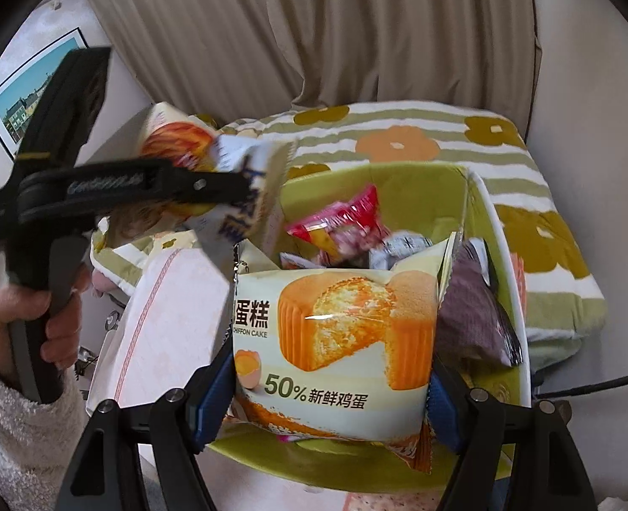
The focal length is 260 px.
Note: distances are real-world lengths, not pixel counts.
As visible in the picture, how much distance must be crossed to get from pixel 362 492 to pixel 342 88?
1.434 metres

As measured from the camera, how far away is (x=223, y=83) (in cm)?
123.1

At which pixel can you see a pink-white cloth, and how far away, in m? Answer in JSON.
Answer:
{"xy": [172, 314], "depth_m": 0.421}

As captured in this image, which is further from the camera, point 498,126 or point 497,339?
point 498,126

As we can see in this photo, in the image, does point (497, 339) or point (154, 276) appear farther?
point (154, 276)

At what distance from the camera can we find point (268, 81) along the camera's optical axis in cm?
120.5

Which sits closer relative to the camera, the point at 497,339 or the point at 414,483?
the point at 414,483

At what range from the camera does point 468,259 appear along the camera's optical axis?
0.169m

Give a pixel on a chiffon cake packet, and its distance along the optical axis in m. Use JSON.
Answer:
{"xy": [332, 345], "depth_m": 0.082}

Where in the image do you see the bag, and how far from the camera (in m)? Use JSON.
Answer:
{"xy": [183, 140], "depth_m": 0.138}

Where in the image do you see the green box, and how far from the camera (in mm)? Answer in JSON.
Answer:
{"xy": [408, 183], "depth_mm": 294}

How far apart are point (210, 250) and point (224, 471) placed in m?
0.299

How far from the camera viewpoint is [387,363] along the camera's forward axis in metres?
0.078

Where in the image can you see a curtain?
(323,47)

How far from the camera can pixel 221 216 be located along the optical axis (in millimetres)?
151

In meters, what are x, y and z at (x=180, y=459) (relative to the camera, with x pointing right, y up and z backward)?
(-0.034, -0.050, -0.043)

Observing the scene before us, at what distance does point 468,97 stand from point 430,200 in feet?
3.769

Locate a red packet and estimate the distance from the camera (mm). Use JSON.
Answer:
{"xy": [341, 221], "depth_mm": 283}

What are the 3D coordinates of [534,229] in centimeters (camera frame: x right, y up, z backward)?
(51.8, 7.4, -44.6)

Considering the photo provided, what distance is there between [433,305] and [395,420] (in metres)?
0.044

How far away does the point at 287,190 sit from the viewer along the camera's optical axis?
32.2 centimetres

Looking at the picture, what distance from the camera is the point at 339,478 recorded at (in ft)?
0.437

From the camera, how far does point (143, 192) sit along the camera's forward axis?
8.7 centimetres
